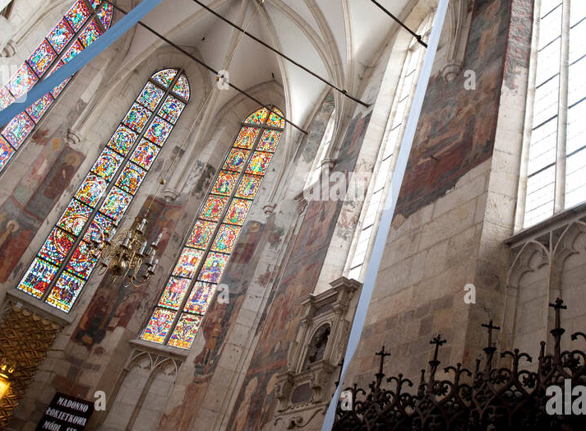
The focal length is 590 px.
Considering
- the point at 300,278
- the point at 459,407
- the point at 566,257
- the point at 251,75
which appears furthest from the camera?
the point at 251,75

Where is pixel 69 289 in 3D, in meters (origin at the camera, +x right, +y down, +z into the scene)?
(-5.04, 1.68, 14.00)

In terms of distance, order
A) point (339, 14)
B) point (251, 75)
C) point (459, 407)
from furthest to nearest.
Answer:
point (251, 75) > point (339, 14) > point (459, 407)

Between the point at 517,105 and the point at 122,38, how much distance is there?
12046mm

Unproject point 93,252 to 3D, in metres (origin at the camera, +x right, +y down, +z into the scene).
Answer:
(-4.72, 0.88, 14.66)

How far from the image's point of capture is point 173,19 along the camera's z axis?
1638 centimetres

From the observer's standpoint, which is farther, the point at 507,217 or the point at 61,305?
the point at 61,305

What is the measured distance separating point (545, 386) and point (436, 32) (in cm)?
296

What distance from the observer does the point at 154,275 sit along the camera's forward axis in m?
14.6

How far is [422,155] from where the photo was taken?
830cm

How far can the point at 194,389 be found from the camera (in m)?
10.8

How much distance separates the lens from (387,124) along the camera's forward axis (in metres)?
11.8

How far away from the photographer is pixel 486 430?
3.93 meters

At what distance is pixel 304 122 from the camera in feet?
49.6

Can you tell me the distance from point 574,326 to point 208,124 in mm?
13690

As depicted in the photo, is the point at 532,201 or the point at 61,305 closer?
the point at 532,201

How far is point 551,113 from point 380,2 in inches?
285

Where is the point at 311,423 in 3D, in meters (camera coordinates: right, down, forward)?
(0.24, 2.52, 7.16)

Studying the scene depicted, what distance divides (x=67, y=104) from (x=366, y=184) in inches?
321

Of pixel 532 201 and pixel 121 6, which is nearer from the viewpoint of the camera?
pixel 532 201

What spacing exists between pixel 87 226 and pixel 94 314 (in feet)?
7.49

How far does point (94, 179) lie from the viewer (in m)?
15.3

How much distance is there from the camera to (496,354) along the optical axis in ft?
17.5
